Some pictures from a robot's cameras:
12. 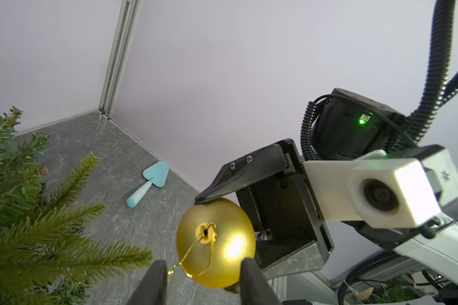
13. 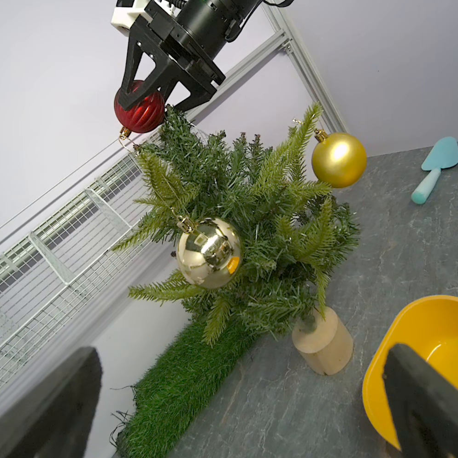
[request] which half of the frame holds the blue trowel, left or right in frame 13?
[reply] right
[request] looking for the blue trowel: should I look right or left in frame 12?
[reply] left
